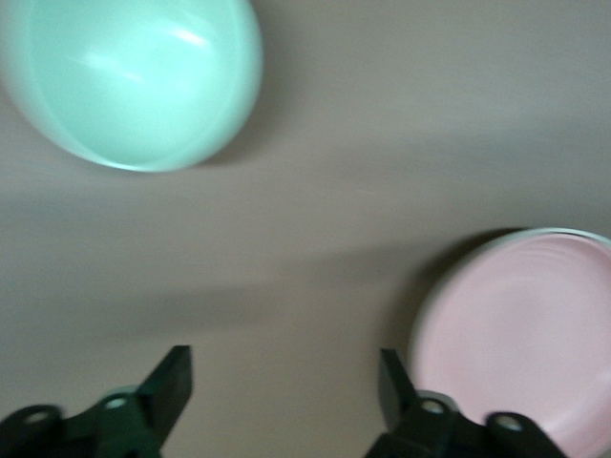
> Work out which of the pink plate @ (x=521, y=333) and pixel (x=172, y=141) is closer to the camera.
Between the pink plate @ (x=521, y=333) and pixel (x=172, y=141), the one closer to the camera is pixel (x=172, y=141).
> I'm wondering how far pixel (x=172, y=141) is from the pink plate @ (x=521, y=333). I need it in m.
The distance of the pink plate @ (x=521, y=333) from pixel (x=172, y=141) is about 0.297 m.
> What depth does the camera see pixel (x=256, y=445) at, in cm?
Pixel (x=256, y=445) lies at roughly 32.1 cm from the camera.
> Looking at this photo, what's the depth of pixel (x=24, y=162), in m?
Relative to the camera, pixel (x=24, y=162) sits at a depth of 0.267 m.
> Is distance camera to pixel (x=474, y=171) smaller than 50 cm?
yes
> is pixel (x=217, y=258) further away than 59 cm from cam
no
